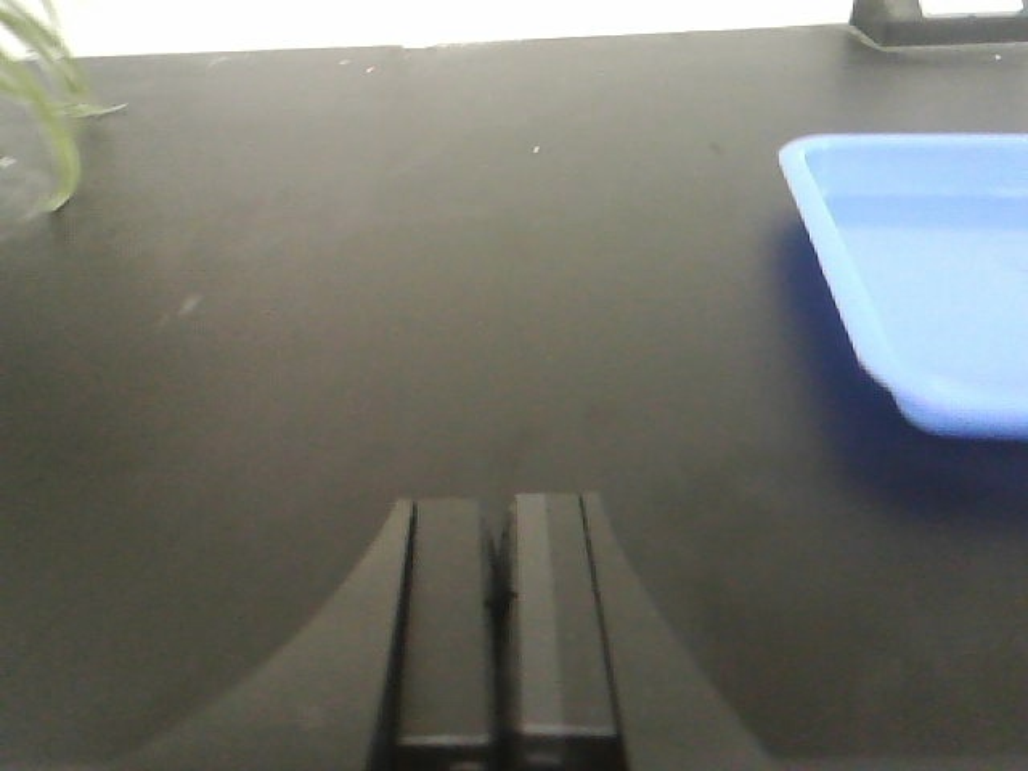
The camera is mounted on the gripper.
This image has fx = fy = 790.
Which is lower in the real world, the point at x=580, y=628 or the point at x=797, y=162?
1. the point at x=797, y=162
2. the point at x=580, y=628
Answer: 1. the point at x=797, y=162
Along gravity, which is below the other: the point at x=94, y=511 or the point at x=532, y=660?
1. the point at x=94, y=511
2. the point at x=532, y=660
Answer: 1. the point at x=94, y=511
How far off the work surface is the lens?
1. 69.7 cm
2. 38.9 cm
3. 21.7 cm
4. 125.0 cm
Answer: 3. 21.7 cm
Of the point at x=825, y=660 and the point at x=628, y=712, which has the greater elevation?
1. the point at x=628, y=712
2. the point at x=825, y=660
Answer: 1. the point at x=628, y=712
